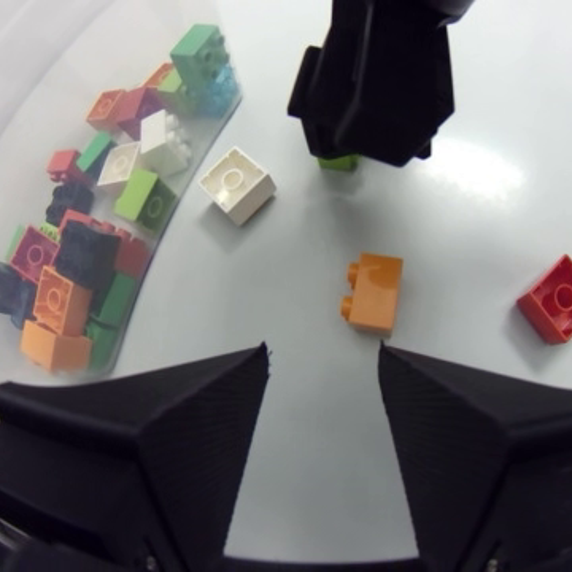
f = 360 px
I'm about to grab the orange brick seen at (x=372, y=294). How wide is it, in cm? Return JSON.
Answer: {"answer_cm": 2}
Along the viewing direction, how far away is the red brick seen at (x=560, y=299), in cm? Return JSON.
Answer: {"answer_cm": 15}
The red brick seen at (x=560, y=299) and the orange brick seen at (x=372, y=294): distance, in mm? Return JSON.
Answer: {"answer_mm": 97}
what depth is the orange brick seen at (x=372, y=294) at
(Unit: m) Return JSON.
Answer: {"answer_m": 0.16}
